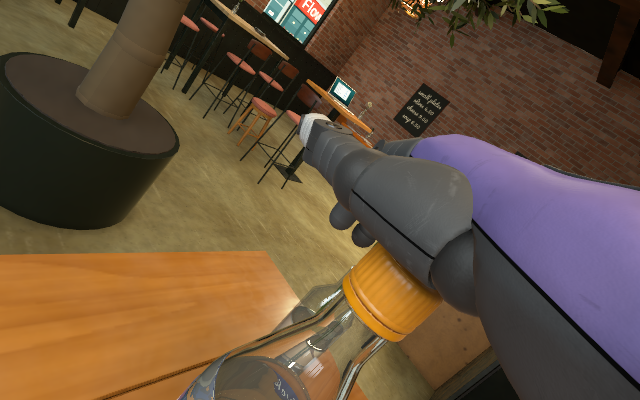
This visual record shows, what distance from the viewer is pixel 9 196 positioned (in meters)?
1.500

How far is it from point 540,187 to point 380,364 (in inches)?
106.95

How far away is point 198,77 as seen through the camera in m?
5.287

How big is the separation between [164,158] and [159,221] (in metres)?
0.574

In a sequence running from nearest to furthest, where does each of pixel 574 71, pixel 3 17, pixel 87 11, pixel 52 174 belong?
pixel 52 174 → pixel 3 17 → pixel 87 11 → pixel 574 71

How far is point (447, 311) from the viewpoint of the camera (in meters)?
2.703

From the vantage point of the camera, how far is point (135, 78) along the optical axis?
5.264 ft

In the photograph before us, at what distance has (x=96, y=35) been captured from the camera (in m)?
3.871

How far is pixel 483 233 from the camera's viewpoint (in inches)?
2.85

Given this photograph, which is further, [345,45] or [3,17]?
[345,45]

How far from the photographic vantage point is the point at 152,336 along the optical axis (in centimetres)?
31.0

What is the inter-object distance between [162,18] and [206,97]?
341.8cm

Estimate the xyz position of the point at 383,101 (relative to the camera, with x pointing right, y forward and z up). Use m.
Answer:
(1.327, 7.308, 2.058)

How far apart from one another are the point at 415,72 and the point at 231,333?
742.9cm

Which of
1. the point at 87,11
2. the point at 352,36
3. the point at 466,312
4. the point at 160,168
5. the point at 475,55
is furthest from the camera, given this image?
the point at 352,36

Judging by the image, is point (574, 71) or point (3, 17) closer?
point (3, 17)

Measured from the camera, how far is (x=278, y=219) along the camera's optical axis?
10.663 feet

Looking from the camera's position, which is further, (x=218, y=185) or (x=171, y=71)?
(x=171, y=71)

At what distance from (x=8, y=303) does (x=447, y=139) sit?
12.59 inches

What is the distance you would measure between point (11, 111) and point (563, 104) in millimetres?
6737

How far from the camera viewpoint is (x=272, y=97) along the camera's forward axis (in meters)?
7.257

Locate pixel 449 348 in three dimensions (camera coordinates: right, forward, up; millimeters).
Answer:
(987, 2666, -1132)

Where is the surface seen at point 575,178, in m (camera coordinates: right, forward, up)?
(0.054, 0.074, 0.005)
